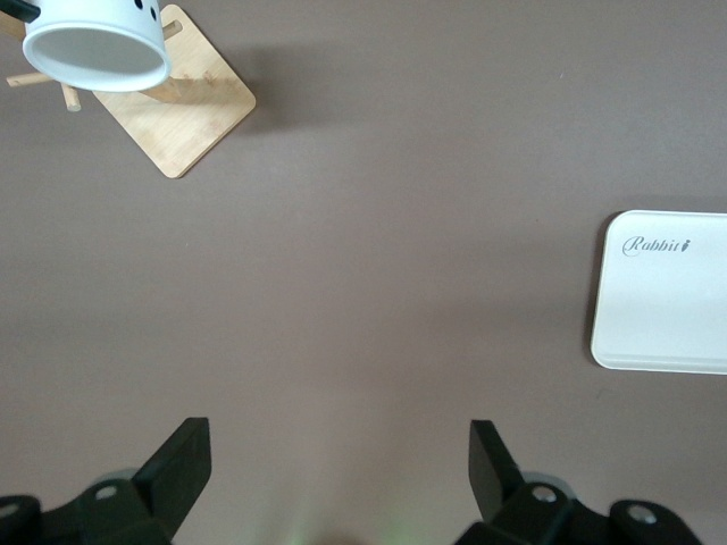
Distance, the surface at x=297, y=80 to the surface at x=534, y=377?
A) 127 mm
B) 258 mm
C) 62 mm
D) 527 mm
D
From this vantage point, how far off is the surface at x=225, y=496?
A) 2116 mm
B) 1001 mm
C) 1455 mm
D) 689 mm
D
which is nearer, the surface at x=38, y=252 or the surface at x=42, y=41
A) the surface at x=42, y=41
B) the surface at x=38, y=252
A
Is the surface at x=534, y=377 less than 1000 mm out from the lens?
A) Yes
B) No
A
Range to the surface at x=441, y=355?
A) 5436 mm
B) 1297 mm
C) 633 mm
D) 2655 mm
C
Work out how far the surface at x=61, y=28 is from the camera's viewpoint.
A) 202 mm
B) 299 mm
B
